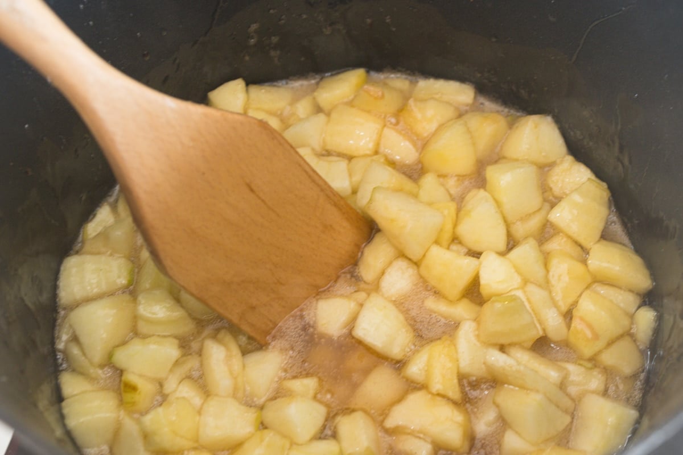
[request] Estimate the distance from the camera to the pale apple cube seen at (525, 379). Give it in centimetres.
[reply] 28.2 cm.
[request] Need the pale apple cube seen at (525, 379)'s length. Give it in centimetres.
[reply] 3.1 cm.
